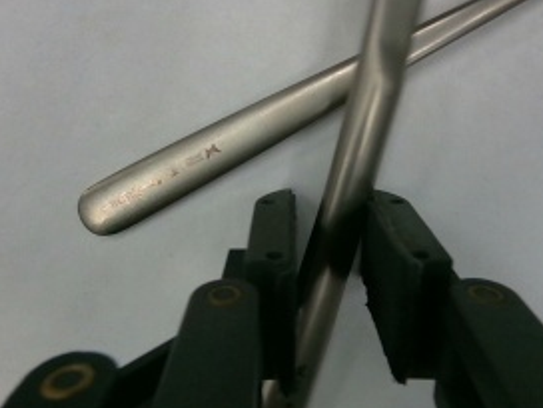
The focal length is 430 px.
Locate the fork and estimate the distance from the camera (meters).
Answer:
(210, 153), 0.105 meters

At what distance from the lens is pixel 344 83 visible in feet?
0.331

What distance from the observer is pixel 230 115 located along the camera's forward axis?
0.104 m

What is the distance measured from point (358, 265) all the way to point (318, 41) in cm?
5.3

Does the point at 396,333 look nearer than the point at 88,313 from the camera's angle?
Yes

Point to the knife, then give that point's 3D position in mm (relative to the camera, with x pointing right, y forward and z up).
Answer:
[364,127], at (22, 101, 18)

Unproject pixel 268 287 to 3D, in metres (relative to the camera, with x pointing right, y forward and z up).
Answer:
(0.000, 0.070, -0.013)

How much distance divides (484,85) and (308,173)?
4.7 centimetres

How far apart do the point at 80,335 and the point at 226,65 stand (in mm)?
78

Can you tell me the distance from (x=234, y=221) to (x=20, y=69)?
6.2 cm

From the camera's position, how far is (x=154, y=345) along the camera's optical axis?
114mm

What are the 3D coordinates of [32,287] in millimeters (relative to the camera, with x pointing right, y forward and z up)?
(-60, 113, -21)

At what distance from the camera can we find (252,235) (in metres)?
0.079

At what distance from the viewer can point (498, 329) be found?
59 millimetres

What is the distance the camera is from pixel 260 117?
103mm

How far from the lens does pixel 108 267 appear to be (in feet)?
0.364

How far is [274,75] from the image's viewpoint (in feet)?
0.336
